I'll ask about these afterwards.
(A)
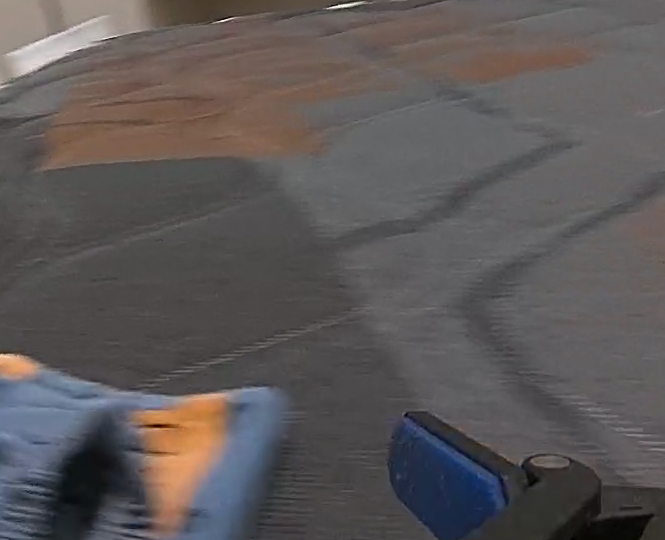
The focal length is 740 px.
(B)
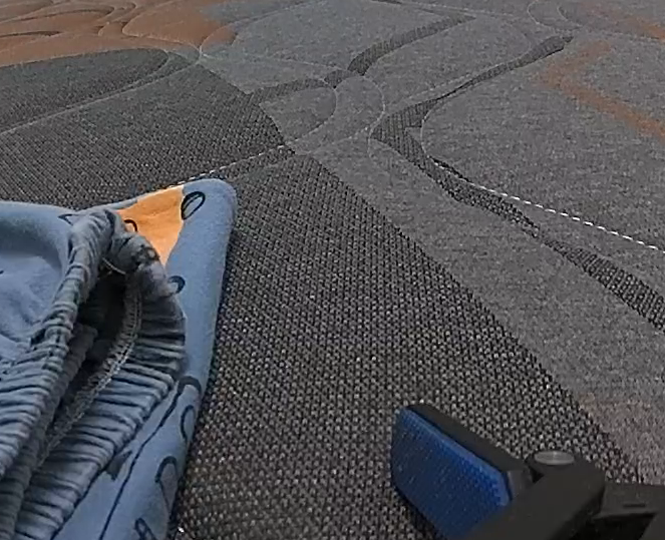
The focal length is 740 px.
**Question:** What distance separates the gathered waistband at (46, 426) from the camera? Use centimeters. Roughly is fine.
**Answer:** approx. 14 centimeters

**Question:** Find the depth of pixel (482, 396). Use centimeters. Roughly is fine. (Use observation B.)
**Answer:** approx. 18 centimeters

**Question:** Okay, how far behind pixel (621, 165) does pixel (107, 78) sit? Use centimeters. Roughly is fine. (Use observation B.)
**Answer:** approx. 19 centimeters

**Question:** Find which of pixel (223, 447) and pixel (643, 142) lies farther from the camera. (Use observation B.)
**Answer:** pixel (643, 142)

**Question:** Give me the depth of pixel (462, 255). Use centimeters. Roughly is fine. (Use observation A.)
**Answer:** approx. 36 centimeters

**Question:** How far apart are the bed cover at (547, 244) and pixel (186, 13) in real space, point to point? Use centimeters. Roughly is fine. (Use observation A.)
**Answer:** approx. 200 centimeters

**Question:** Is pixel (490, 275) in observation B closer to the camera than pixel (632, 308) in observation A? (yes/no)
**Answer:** yes

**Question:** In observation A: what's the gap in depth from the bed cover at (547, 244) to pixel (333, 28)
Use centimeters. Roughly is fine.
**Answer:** approx. 74 centimeters

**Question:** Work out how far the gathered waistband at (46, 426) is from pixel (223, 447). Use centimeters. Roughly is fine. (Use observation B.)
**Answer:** approx. 4 centimeters

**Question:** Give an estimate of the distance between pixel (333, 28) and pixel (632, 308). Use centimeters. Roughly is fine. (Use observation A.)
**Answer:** approx. 90 centimeters

